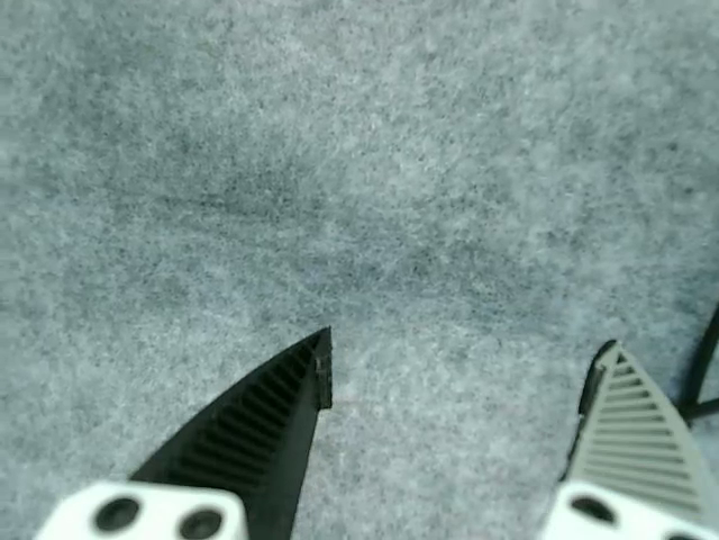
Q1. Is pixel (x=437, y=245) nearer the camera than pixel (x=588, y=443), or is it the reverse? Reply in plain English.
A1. pixel (x=588, y=443)

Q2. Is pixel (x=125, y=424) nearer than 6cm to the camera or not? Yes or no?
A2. No

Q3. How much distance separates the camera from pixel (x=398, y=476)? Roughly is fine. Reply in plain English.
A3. The depth is 14cm.

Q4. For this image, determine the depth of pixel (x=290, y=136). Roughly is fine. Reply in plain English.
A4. Its depth is about 13cm.

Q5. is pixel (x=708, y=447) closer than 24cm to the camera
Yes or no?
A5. Yes

